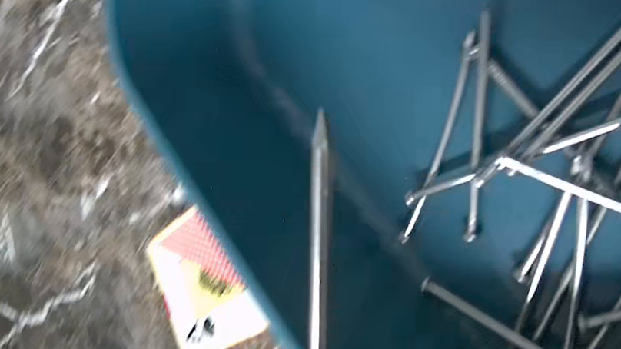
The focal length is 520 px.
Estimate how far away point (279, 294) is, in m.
0.162
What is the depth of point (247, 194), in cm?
18.8
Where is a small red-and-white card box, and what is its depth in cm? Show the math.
Position in the image: (207, 300)
Edge pixels: (158, 233), (228, 348)
Apparent size = √((228 - 158)² + (348 - 233)²) = 135 px
True size ≈ 6.8 cm
Distance = focal length × true size / apparent size = 520 × 6.8 / 135 = 26.2 cm
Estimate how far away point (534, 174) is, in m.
0.160
